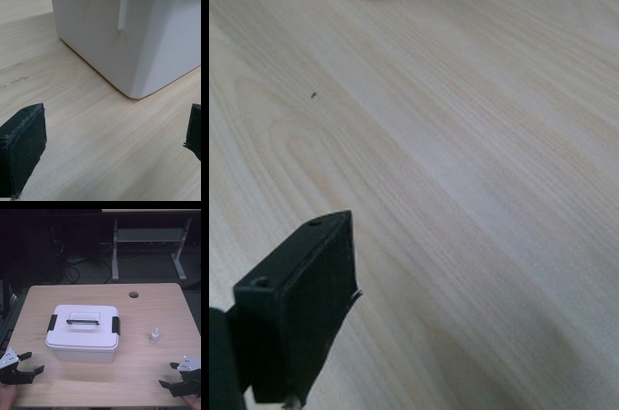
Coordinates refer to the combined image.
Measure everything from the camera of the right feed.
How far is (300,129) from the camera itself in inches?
7.21

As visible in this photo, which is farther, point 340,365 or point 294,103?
point 294,103

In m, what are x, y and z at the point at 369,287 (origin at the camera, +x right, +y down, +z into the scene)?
(-0.016, 0.031, 0.143)

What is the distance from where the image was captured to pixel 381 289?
142 mm

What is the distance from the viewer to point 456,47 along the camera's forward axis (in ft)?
0.66

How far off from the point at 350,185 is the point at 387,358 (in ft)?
0.24

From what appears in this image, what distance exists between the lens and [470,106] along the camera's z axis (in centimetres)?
17.9

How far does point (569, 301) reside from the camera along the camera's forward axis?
130mm

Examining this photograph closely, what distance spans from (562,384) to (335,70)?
0.579ft

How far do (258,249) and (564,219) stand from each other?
4.80 inches

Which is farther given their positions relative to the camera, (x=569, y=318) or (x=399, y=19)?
(x=399, y=19)

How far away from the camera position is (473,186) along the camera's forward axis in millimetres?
158

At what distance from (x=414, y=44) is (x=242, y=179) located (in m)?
0.11

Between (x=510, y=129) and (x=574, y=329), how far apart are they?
9.1 centimetres

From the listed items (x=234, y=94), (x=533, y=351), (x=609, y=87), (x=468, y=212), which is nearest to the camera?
(x=533, y=351)

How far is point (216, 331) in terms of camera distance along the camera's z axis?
0.06 m

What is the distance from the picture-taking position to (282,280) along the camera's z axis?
0.07 metres

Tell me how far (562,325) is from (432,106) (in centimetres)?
11.3

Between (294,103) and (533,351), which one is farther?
(294,103)

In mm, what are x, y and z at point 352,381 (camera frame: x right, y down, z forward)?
(-20, 59, 129)

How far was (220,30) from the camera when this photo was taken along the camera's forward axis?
8.86 inches

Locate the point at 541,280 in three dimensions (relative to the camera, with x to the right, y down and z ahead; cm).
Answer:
(4.7, 2.8, 13.5)

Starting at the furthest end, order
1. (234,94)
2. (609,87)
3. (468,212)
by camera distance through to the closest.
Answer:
(234,94)
(609,87)
(468,212)
